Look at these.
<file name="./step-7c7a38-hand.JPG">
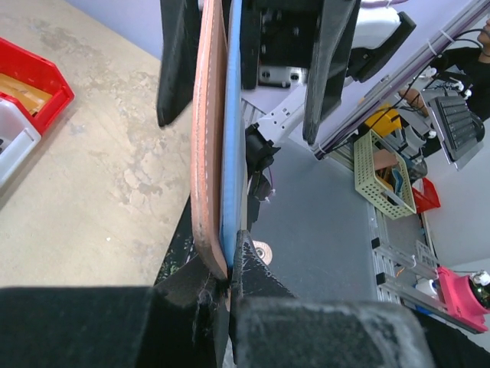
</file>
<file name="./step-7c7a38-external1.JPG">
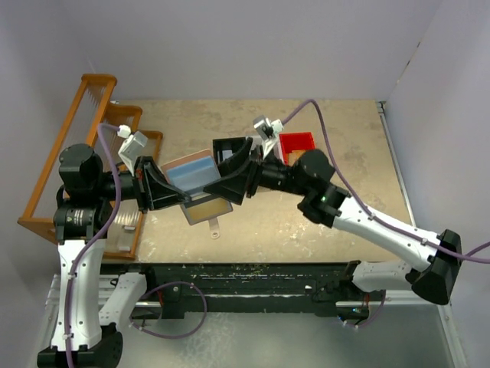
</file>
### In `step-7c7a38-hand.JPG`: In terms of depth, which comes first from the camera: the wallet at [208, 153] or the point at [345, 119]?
wallet at [208, 153]

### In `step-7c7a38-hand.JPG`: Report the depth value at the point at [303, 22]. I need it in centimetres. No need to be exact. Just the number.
19

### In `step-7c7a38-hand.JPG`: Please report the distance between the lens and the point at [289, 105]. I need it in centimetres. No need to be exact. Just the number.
58

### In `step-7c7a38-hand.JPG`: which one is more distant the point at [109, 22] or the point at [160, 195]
point at [109, 22]

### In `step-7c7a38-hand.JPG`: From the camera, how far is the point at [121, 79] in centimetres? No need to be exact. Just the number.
70

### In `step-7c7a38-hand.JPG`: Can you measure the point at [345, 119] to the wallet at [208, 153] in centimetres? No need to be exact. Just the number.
89

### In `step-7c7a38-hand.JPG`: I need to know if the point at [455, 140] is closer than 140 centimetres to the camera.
Yep.

